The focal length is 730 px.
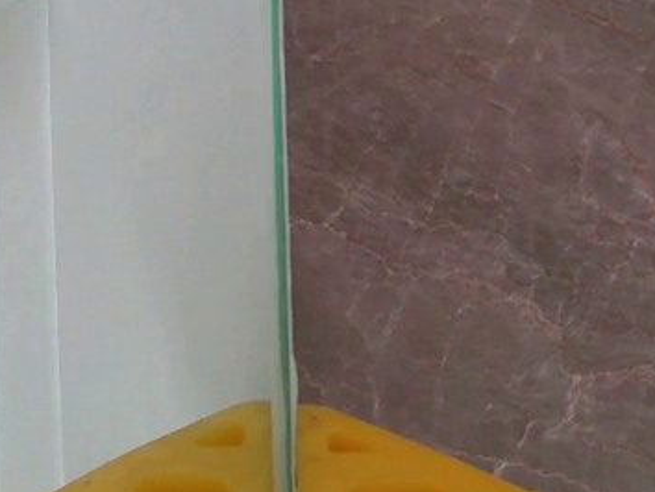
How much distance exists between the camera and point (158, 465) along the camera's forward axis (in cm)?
7.5

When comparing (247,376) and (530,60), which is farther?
(530,60)

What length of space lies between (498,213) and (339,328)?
0.076 metres

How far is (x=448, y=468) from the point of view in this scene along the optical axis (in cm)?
7.5

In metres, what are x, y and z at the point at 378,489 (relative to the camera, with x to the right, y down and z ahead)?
(0.005, 0.023, 0.074)

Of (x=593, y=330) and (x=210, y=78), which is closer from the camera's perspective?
(x=210, y=78)

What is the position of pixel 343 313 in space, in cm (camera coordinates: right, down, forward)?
(0.5, 2.5, 27.6)

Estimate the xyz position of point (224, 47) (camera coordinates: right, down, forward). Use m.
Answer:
(-0.014, -0.028, 0.099)

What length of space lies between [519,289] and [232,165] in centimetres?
20.7

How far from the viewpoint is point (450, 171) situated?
0.279 m

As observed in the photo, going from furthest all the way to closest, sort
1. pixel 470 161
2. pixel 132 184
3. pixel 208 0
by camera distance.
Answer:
pixel 470 161, pixel 132 184, pixel 208 0

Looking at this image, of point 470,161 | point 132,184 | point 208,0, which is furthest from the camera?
point 470,161

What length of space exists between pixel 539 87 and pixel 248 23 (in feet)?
0.698

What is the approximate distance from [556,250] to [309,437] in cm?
22.6

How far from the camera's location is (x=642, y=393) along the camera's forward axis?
0.296m

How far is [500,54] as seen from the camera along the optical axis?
0.918ft

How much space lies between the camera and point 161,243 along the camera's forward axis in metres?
0.118

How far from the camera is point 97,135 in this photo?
131mm

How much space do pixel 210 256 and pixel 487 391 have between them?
0.665 ft

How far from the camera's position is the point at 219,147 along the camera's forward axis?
102 millimetres

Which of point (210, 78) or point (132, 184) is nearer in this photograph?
point (210, 78)

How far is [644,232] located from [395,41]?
12.5 cm

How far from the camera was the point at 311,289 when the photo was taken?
0.274 meters
